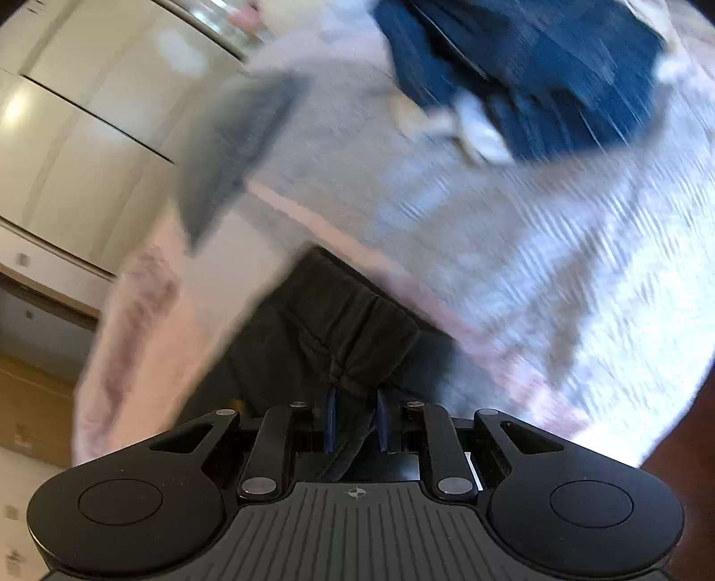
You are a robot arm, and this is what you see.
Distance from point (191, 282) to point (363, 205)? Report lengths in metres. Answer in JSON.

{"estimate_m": 0.445}

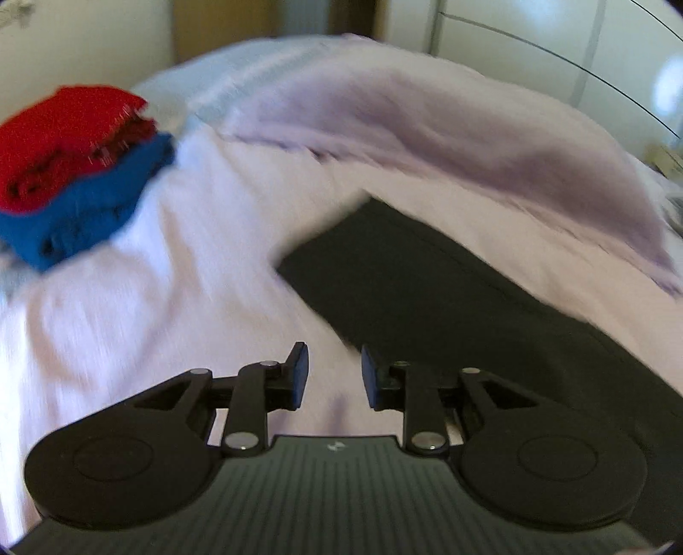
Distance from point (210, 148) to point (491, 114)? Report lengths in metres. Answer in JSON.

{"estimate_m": 0.355}

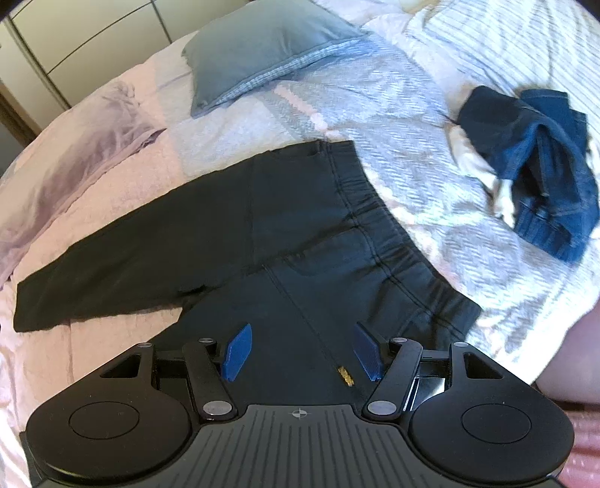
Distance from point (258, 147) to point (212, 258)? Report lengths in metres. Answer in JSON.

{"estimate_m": 0.226}

